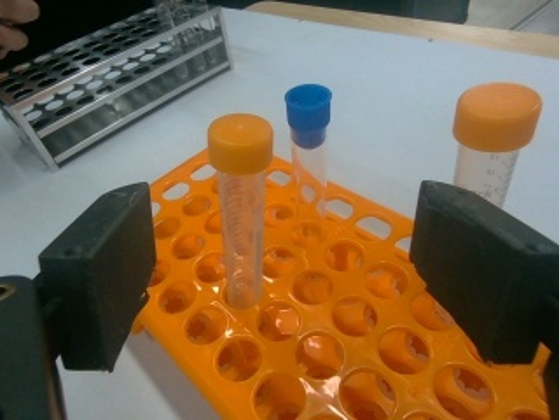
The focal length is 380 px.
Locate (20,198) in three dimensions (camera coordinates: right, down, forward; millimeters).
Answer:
(-241, -11, 336)

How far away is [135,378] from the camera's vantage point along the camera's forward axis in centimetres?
20.0

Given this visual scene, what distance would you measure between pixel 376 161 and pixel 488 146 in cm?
19.2

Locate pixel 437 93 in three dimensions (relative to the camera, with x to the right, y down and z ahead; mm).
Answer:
(146, -108, 360)

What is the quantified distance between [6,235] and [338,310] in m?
0.290

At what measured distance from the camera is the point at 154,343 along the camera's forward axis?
0.699 ft

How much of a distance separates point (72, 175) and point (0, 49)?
0.436ft

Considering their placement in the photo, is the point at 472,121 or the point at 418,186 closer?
the point at 472,121

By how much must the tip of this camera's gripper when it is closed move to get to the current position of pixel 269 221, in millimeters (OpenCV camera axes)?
(-7, -2, 92)

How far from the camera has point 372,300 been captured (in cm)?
16.2

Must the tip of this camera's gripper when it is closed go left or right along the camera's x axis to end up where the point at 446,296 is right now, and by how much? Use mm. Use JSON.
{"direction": "right", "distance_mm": 38}

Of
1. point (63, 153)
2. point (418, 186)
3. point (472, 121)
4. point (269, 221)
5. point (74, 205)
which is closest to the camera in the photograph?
point (472, 121)

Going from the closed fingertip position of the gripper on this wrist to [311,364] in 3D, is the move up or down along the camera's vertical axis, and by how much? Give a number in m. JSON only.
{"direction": "down", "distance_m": 0.052}

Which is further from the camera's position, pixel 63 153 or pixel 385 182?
pixel 63 153

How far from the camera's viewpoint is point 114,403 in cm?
19.2

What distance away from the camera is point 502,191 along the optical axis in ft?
0.414

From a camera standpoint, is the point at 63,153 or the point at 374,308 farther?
the point at 63,153

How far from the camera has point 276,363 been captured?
147 mm

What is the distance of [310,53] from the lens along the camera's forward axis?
46.6cm

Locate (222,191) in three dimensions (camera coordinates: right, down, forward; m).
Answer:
(-0.019, -0.006, 0.126)

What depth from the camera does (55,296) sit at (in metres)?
0.068

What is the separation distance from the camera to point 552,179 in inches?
10.39

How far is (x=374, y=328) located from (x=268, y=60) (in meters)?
0.396

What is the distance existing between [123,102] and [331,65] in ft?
0.763

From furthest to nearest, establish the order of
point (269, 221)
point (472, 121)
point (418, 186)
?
point (418, 186) > point (269, 221) > point (472, 121)

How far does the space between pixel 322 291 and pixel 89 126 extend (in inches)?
12.40

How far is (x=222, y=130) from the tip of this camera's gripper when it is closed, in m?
0.038
